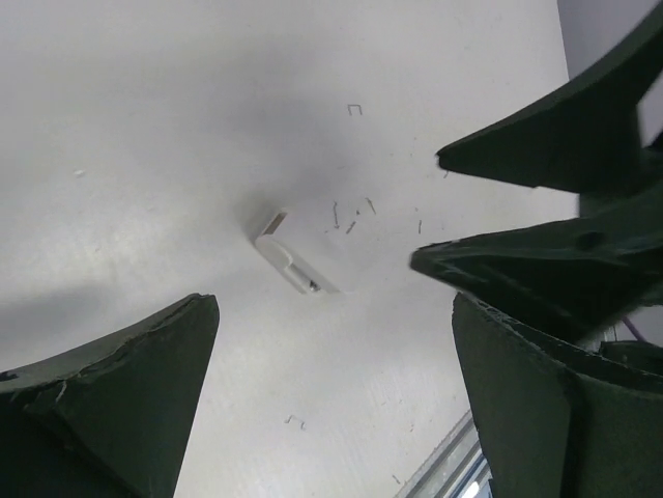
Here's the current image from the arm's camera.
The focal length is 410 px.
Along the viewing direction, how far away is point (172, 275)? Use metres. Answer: Approx. 0.220 m.
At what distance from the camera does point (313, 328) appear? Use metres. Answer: Approx. 0.281 m.
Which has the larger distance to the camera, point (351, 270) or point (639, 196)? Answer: Point (351, 270).
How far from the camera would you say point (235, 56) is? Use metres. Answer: Approx. 0.246 m.
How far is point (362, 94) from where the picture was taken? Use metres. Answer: Approx. 0.317 m.
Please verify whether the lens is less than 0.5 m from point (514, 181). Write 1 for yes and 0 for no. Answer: 1
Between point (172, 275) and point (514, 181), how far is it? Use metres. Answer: Approx. 0.196 m.
